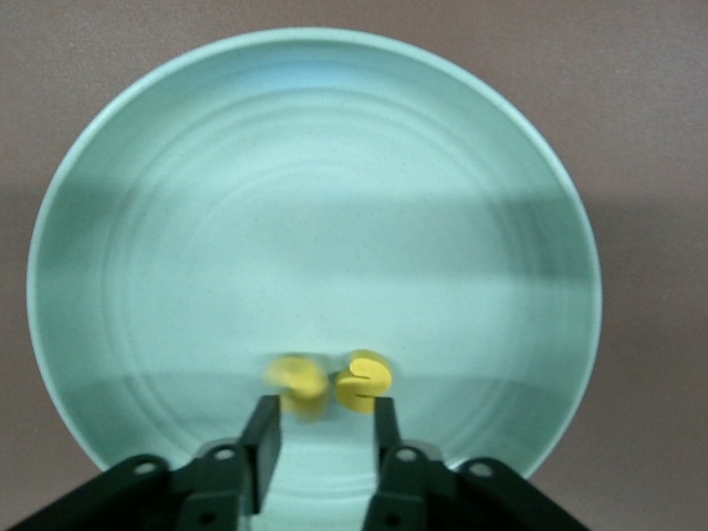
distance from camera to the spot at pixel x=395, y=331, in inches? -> 6.7 inches
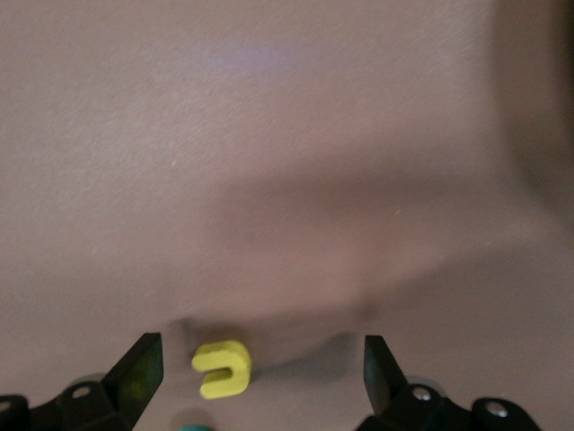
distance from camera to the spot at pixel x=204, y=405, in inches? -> 6.6 inches
